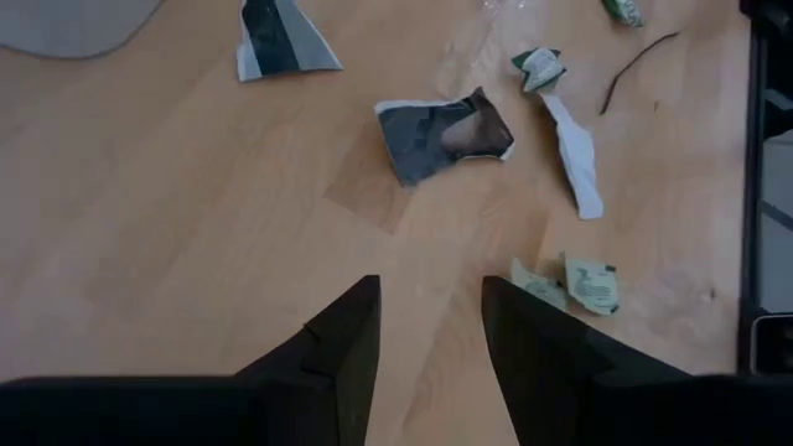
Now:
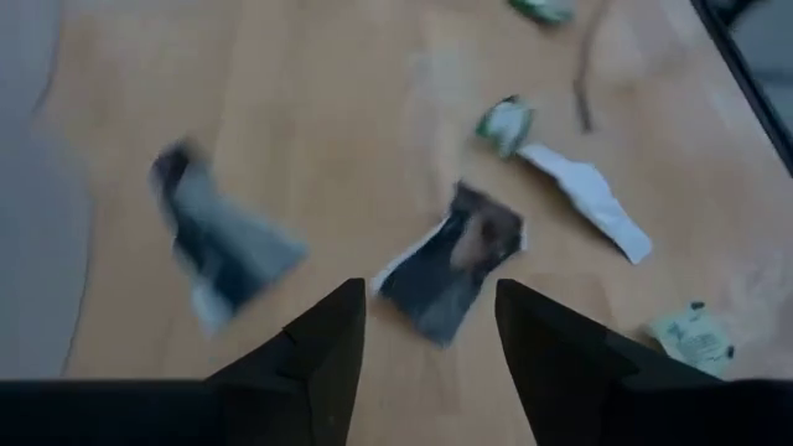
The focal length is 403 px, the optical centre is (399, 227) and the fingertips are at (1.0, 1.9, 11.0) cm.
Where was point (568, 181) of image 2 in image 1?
[564, 132]
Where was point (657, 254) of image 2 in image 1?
[603, 220]
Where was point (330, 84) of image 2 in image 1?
out of view
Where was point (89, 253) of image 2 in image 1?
out of view
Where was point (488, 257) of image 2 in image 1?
[472, 148]
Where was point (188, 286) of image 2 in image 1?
[238, 41]
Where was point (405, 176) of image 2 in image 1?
[440, 60]
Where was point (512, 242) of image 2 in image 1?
[497, 150]
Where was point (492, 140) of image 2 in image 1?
[523, 74]
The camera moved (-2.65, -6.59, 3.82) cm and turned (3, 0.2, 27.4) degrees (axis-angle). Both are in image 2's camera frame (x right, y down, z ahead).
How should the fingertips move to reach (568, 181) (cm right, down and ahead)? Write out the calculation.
Match in image 1: (564, 132)
Lens distortion: small
Without the rotation = (564, 132) rotated by (-3, -0.2, -27.4) degrees = (504, 90)
Parallax in y = 90 - 181 = -91 px
Pixels from centre = 90 - 227 = -137 px
Depth = (focal length · move down - pixels from centre · move ahead) / parallax = (403 · (-6.59) - (-137) · 3.82) / (-91) = (-2655.77 - (-523.34)) / (-91) = -2132.43 / (-91) = 23.4 cm
Right of the camera = (x - centre x) · depth / focal length = (568 - 399) · 23.4 / 403 = 9.8 cm
Down from the camera = (y - centre y) · depth / focal length = (181 - 227) · 23.4 / 403 = -2.7 cm
Offset = (right, down, depth) - fingertips = (9.8, -2.7, 23.4) - (1.0, 1.9, 11.0) = (8.8, -4.6, 12.4) cm
Between the fingers? no
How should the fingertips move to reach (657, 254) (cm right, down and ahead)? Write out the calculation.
Match in image 1: (603, 220)
Lens distortion: small
Without the rotation = (603, 220) rotated by (-3, -0.2, -27.4) degrees = (579, 148)
Parallax in y = 148 - 254 = -106 px
Pixels from centre = 148 - 227 = -79 px
Depth = (focal length · move down - pixels from centre · move ahead) / parallax = (403 · (-6.59) - (-79) · 3.82) / (-106) = (-2655.77 - (-301.78)) / (-106) = -2353.99 / (-106) = 22.2 cm
Right of the camera ≈ 14.4 cm
Down from the camera ≈ 1.5 cm
Offset = (right, down, depth) - fingertips = (14.4, 1.5, 22.2) - (1.0, 1.9, 11.0) = (13.4, -0.4, 11.2) cm
Between the fingers? no
